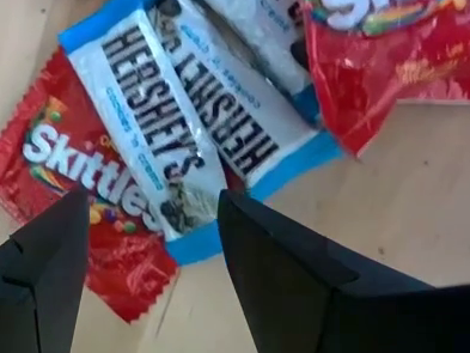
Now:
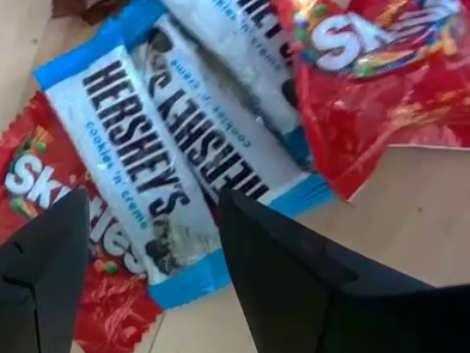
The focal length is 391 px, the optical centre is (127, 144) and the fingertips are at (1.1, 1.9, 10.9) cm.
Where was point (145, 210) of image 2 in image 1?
[160, 172]
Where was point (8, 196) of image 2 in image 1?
[28, 165]
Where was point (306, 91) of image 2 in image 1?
[315, 50]
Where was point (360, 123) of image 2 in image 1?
[368, 80]
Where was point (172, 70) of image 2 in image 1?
[182, 34]
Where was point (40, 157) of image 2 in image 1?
[55, 126]
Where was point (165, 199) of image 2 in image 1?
[179, 162]
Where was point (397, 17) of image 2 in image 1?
out of view
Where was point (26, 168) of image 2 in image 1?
[42, 137]
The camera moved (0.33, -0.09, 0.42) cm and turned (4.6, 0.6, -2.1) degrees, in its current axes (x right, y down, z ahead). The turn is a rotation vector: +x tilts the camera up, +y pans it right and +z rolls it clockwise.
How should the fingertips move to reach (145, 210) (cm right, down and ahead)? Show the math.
In image 1: (160, 172)
Lens distortion: small
With the camera's turn undone = (160, 172) rotated by (-4.6, -0.6, 2.1) degrees = (155, 205)
Disparity in x = 155 - 145 = 10 px
Pixels from centre = 155 - 127 = 28 px
Depth = (focal length · move right - pixels from centre · move ahead) / disparity = (391 · 0.33 - 28 · 0.42) / 10 = (129.03 - 11.76) / 10 = 117.27 / 10 = 11.7 cm
Right of the camera = (x - centre x) · depth / focal length = (145 - 127) · 11.7 / 391 = 0.5 cm
Down from the camera = (y - centre y) · depth / focal length = (210 - 144) · 11.7 / 391 = 2.0 cm
Offset = (right, down, depth) - fingertips = (0.5, 2.0, 11.7) - (1.1, 1.9, 10.9) = (-0.6, 0.1, 0.8) cm
If I closed now, would that point be between the fingertips? maybe
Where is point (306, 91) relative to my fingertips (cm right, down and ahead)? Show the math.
In image 1: (315, 50)
Lens distortion: small
With the camera's turn undone = (315, 50) rotated by (-4.6, -0.6, 2.1) degrees = (310, 90)
Disparity in x = 310 - 306 = 4 px, too small to triangulate
Estimated depth ≈ 10.4 cm
Right of the camera = (x - centre x) · depth / focal length = (306 - 127) · 10.4 / 391 = 4.8 cm
Down from the camera = (y - centre y) · depth / focal length = (91 - 144) · 10.4 / 391 = -1.4 cm
Offset = (right, down, depth) - fingertips = (4.8, -1.4, 10.4) - (1.1, 1.9, 10.9) = (3.7, -3.3, -0.5) cm
If I closed now, would that point be between the fingertips? no
